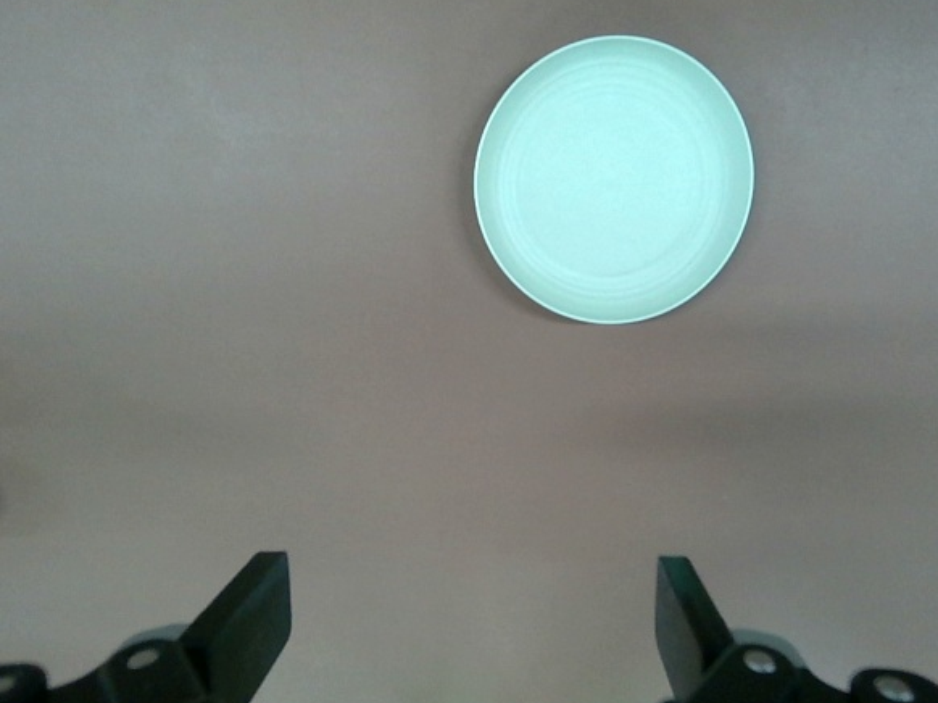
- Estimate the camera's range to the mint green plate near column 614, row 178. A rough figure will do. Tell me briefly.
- The mint green plate near column 614, row 178 sits about 510 mm away.
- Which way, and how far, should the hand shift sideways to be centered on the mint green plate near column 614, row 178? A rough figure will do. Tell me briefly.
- 92 mm to the right, approximately.
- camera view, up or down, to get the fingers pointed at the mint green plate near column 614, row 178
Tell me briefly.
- Up in the wrist-cam view.
